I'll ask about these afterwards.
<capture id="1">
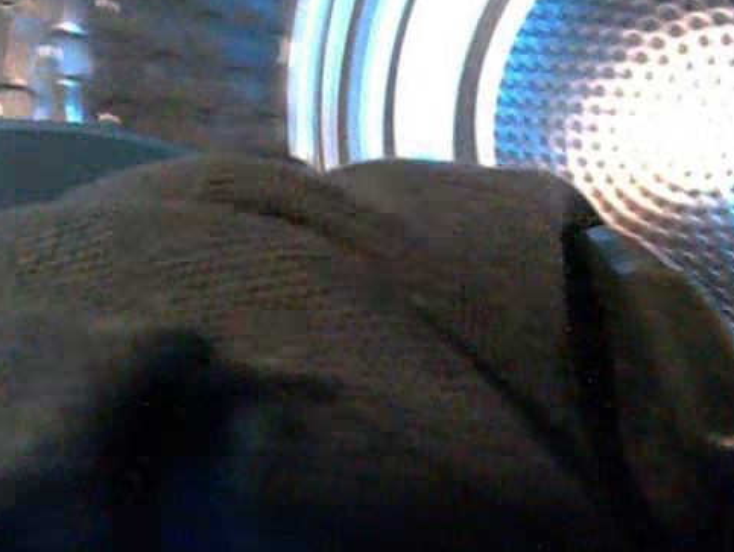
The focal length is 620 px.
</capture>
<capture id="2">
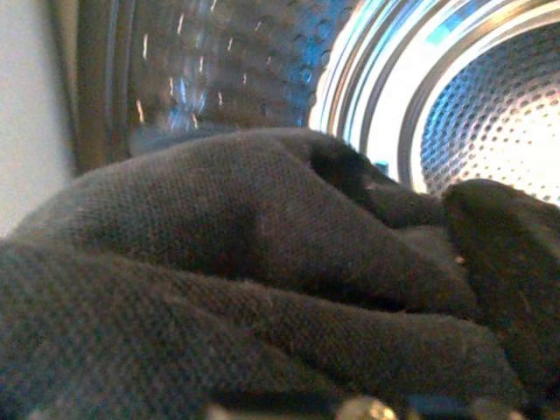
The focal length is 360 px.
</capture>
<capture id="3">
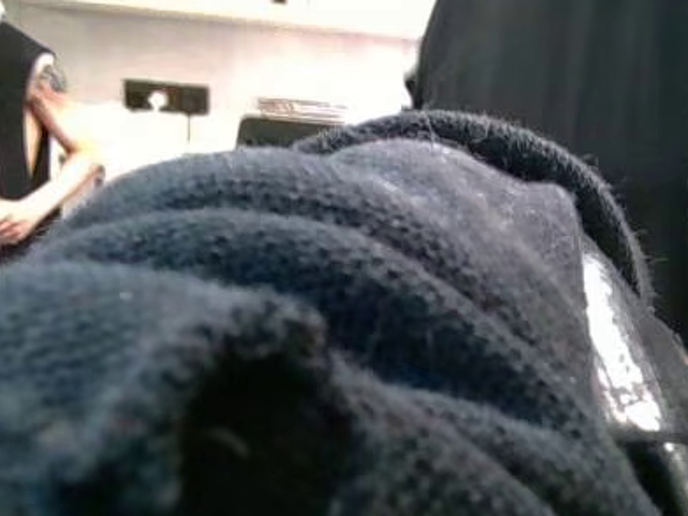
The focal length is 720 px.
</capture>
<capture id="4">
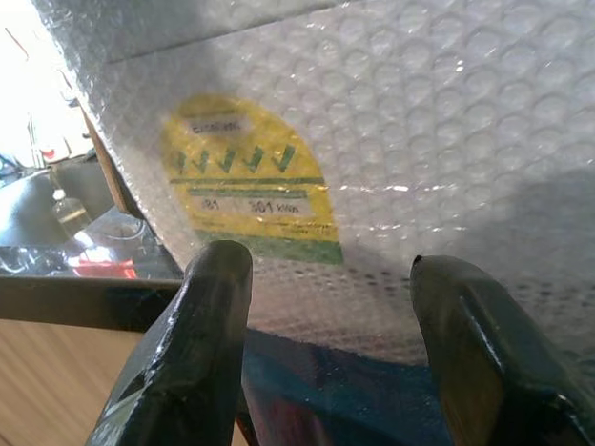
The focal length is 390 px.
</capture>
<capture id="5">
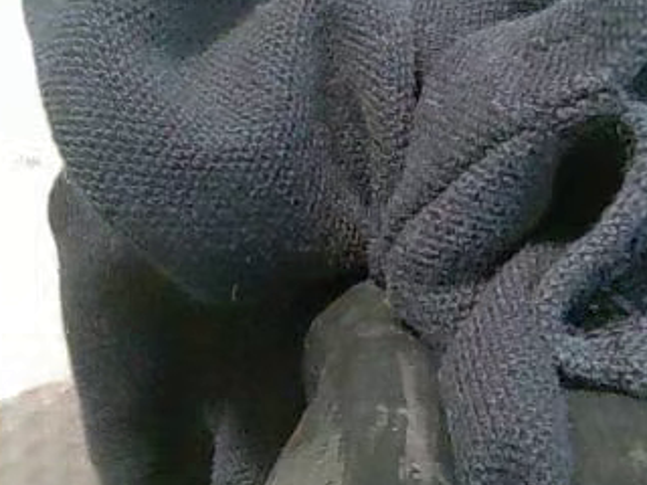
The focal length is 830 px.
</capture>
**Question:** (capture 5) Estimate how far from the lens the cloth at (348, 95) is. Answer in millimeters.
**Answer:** 86 mm.

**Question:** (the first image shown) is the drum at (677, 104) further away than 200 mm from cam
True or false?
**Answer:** True.

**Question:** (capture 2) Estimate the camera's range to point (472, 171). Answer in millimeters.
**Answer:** 487 mm.

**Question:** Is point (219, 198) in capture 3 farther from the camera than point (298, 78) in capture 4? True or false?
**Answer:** False.

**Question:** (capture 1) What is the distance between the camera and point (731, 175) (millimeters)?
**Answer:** 393 mm.

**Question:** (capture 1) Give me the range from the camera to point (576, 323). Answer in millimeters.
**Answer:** 75 mm.

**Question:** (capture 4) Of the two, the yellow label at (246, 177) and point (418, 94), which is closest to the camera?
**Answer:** Point (418, 94).

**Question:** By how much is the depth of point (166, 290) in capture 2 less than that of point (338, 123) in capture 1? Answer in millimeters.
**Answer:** 433 mm.

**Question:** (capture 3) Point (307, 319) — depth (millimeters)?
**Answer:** 74 mm.

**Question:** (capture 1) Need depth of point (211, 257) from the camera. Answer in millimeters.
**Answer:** 67 mm.

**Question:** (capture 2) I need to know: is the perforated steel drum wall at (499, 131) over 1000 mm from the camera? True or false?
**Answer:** False.

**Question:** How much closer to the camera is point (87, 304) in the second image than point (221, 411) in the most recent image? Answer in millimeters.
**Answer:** 46 mm.

